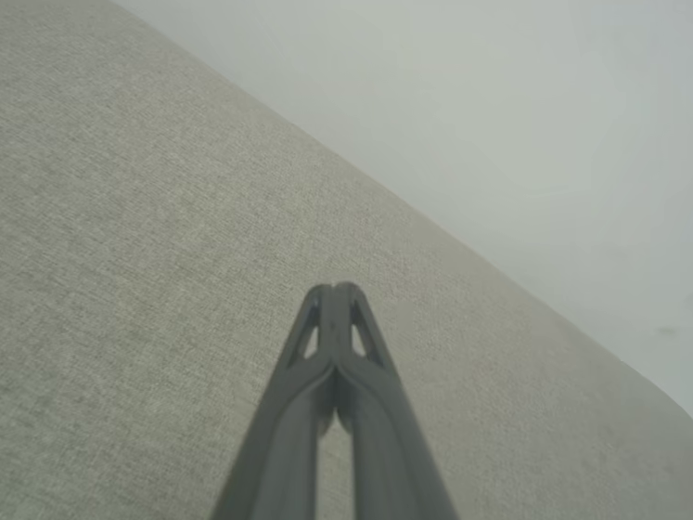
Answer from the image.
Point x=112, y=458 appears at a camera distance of 16.6 cm.
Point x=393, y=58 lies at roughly 59.4 cm from the camera.
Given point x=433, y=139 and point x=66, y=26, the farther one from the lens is point x=433, y=139.
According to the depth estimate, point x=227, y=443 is 19.4 cm from the camera.
